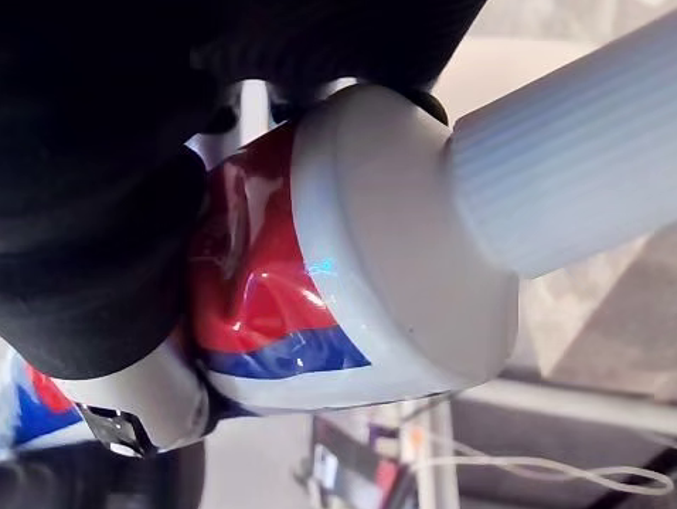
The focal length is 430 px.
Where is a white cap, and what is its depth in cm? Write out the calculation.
Location: (589, 131)
Edges: (558, 70), (639, 234)
Size in pixels = √((639 - 558)² + (234 - 70)²) = 183 px
Real size ≈ 2.7 cm
Depth = focal length · real size / size in pixels = 430 · 2.7 / 183 = 6.3 cm
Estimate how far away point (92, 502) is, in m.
0.17
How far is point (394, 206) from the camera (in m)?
0.06
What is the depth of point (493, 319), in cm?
6.8
